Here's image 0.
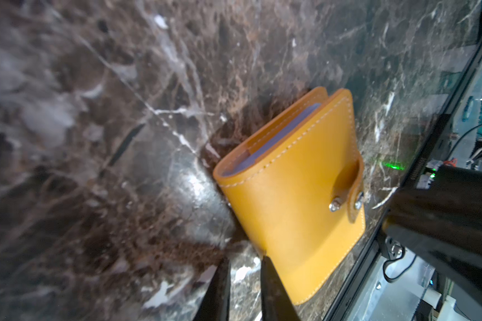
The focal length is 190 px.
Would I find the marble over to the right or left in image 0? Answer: left
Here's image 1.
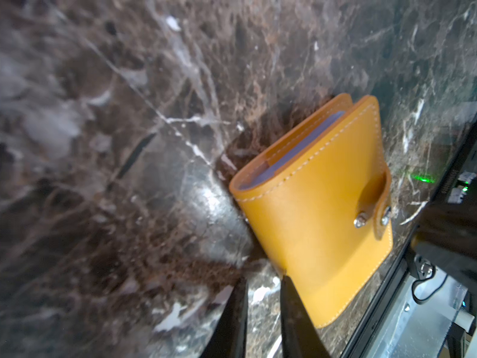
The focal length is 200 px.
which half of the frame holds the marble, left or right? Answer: left
